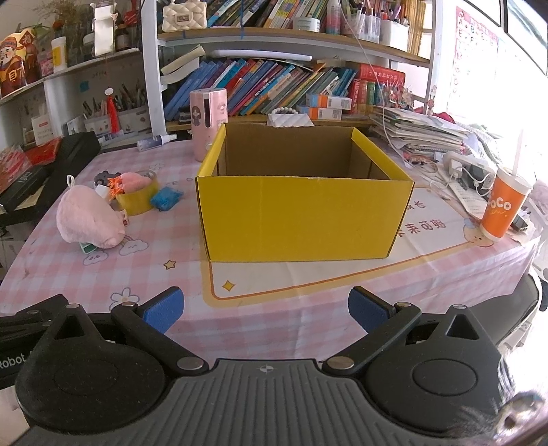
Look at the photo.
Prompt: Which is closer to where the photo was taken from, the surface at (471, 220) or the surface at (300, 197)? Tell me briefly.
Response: I'd say the surface at (300, 197).

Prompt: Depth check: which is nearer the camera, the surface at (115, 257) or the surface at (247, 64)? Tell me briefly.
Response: The closer one is the surface at (115, 257).

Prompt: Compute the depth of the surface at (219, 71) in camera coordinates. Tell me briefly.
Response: Roughly 67.1 cm from the viewpoint.

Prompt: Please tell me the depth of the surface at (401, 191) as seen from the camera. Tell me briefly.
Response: Somewhere near 26.2 cm.

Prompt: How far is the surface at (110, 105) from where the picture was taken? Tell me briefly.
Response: I'd say 58.0 cm.

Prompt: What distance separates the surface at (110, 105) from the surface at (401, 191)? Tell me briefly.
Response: Roughly 74.6 cm.

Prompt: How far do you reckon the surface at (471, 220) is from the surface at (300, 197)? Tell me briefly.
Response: Looks like 41.9 cm.

